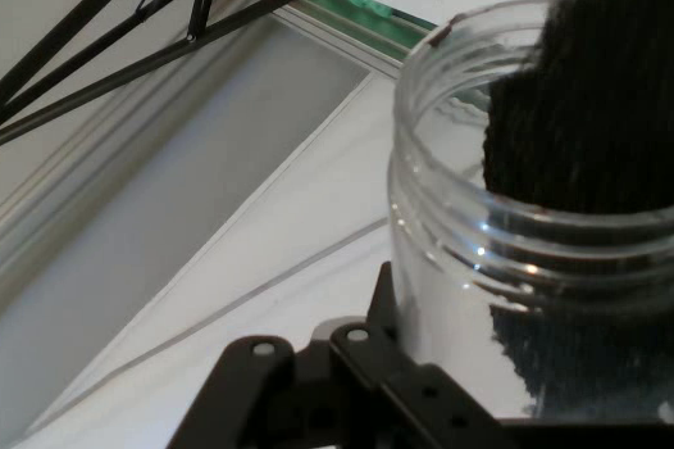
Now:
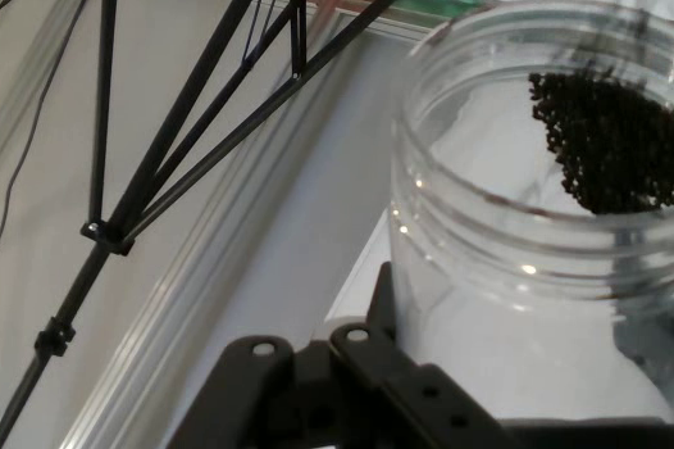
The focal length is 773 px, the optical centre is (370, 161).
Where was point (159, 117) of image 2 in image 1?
[28, 47]
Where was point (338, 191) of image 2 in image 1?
[203, 169]
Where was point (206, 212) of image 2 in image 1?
[55, 156]
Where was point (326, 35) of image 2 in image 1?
[231, 9]
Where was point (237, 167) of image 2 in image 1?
[101, 118]
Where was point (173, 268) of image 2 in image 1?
[2, 207]
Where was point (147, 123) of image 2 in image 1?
[14, 50]
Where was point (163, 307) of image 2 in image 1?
out of view
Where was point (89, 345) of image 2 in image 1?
out of view
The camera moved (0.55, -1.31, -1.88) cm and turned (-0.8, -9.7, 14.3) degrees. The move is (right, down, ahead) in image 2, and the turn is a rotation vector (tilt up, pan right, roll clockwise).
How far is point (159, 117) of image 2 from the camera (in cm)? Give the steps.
Match in image 1: (28, 47)
Lens distortion: small
With the camera's turn undone = (28, 47) rotated by (0.8, 9.7, -14.3) degrees = (156, 110)
Parallax in y = 110 - 117 = -7 px, too small to triangulate
Estimated depth ≈ 167.4 cm
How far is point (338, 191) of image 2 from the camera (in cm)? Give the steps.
Match in image 1: (203, 169)
Lens distortion: small
With the camera's turn undone = (203, 169) rotated by (0.8, 9.7, -14.3) degrees = (341, 182)
Parallax in y = 182 - 191 = -9 px, too small to triangulate
Estimated depth ≈ 104.2 cm
